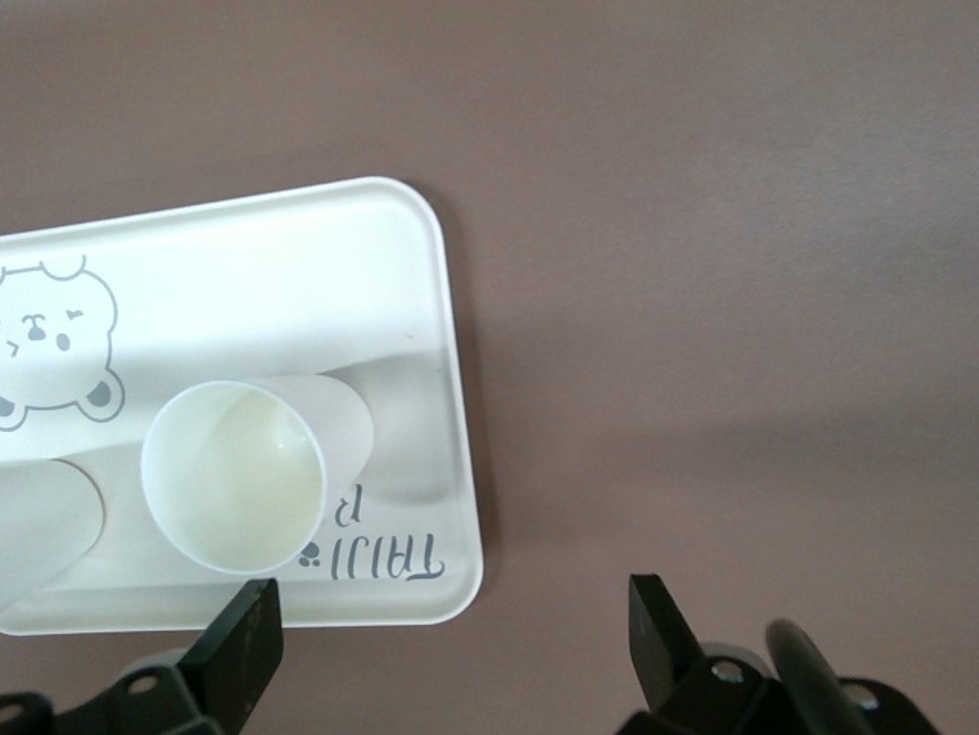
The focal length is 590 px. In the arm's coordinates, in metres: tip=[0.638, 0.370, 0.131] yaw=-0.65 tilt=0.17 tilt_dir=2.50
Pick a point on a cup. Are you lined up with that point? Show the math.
Cup: at (247, 458)
Where the gripper would land: (515, 458)
Error right in the picture ≈ -0.124 m
Error up in the picture ≈ 0.005 m
Picture right, in the arm's axes = (cos(yaw), sin(yaw)) = (cos(-0.65), sin(-0.65)) = (0.796, -0.605)
Picture up, in the arm's axes = (-sin(yaw), cos(yaw)) = (0.605, 0.796)
Move = error right * picture right + error up * picture up = -0.124 * (0.796, -0.605) + 0.005 * (0.605, 0.796) = (-0.096, 0.079) m
Target = tip + move = (0.638, 0.370) + (-0.096, 0.079) = (0.542, 0.449) m
Length of the move = sqrt((-0.096)^2 + 0.079^2) = 0.124 m
Lined up (within 0.02 m)? 0.124 >= 0.02, so no
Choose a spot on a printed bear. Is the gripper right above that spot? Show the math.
Printed bear: at (55, 317)
Where the gripper would land: (515, 458)
Error right in the picture ≈ -0.251 m
Error up in the picture ≈ 0.072 m
Picture right, in the arm's axes = (cos(yaw), sin(yaw)) = (cos(-0.65), sin(-0.65)) = (0.796, -0.605)
Picture up, in the arm's axes = (-sin(yaw), cos(yaw)) = (0.605, 0.796)
Move = error right * picture right + error up * picture up = -0.251 * (0.796, -0.605) + 0.072 * (0.605, 0.796) = (-0.156, 0.209) m
Target = tip + move = (0.638, 0.370) + (-0.156, 0.209) = (0.482, 0.579) m
Length of the move = sqrt((-0.156)^2 + 0.209^2) = 0.261 m
Lined up (within 0.02 m)? 0.261 >= 0.02, so no
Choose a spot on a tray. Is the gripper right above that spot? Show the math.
Tray: at (317, 279)
Where the gripper would land: (515, 458)
Error right in the picture ≈ -0.098 m
Error up in the picture ≈ 0.089 m
Picture right, in the arm's axes = (cos(yaw), sin(yaw)) = (cos(-0.65), sin(-0.65)) = (0.796, -0.605)
Picture up, in the arm's axes = (-sin(yaw), cos(yaw)) = (0.605, 0.796)
Move = error right * picture right + error up * picture up = -0.098 * (0.796, -0.605) + 0.089 * (0.605, 0.796) = (-0.024, 0.130) m
Target = tip + move = (0.638, 0.370) + (-0.024, 0.130) = (0.614, 0.500) m
Length of the move = sqrt((-0.024)^2 + 0.130^2) = 0.132 m
Lined up (within 0.02 m)? 0.132 >= 0.02, so no
